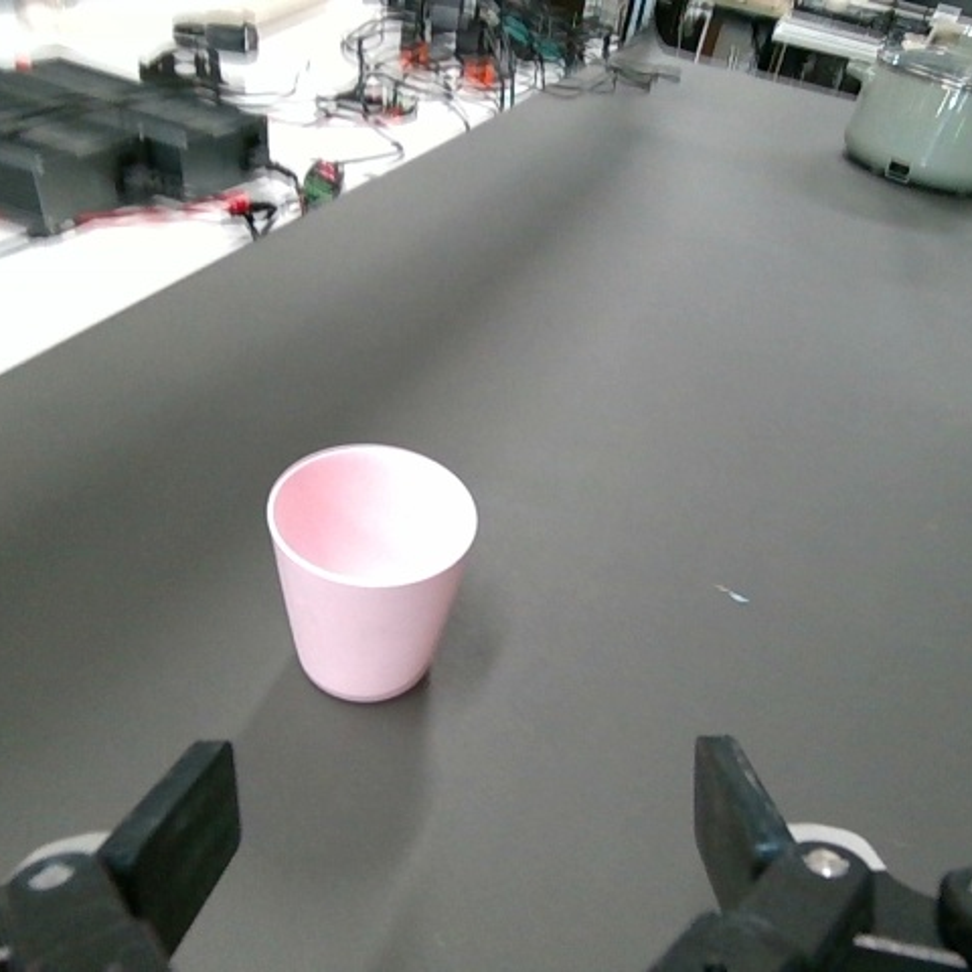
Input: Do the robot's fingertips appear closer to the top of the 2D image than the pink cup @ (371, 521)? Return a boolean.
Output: False.
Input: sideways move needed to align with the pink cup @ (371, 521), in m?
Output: Approximately 0.051 m to the left.
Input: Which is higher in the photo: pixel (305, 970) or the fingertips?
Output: The fingertips are higher in the photo.
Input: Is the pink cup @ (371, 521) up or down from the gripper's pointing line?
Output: It's up in the gripper's frame.
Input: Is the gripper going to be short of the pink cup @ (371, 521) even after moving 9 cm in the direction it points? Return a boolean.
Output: true
